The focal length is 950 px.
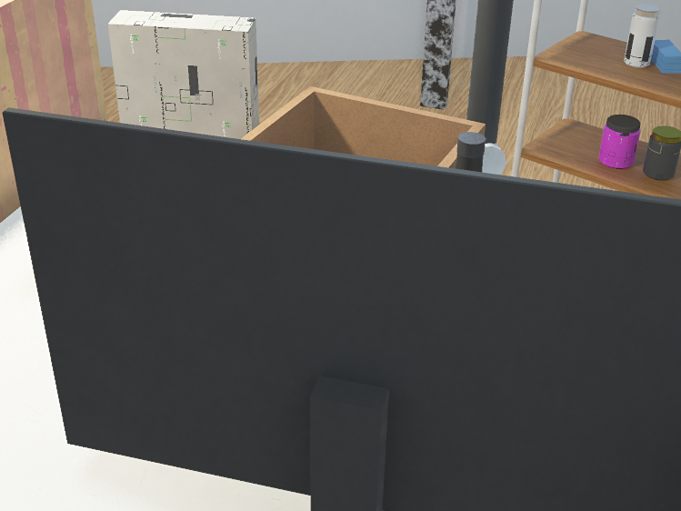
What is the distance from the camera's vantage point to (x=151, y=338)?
2.491 feet

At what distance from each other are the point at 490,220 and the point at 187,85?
2.633ft

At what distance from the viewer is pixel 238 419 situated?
0.78 meters

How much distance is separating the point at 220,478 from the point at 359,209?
48.1cm

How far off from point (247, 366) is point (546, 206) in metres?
0.28

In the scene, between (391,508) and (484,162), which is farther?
(484,162)

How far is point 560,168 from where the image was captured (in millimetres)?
2371

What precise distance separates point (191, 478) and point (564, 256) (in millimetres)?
551

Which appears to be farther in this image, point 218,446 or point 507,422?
point 218,446

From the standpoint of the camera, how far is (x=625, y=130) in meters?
2.29

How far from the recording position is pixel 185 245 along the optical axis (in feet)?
2.30

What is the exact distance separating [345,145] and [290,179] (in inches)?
28.12

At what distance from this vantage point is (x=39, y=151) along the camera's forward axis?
27.10 inches

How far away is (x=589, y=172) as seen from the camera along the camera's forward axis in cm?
233.3

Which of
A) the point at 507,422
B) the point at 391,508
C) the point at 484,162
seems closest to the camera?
the point at 507,422

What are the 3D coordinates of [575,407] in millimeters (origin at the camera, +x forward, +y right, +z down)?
(686, 170, 110)

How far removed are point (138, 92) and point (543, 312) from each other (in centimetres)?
85.7

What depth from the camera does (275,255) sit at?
68.3 cm

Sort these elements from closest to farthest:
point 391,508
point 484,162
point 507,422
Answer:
point 507,422, point 391,508, point 484,162

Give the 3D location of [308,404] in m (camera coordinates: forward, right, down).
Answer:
(0.753, -0.025, 0.118)

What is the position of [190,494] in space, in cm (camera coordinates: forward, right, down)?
(99.7, -15.7, 25.0)

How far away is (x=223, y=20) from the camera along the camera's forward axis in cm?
131.0
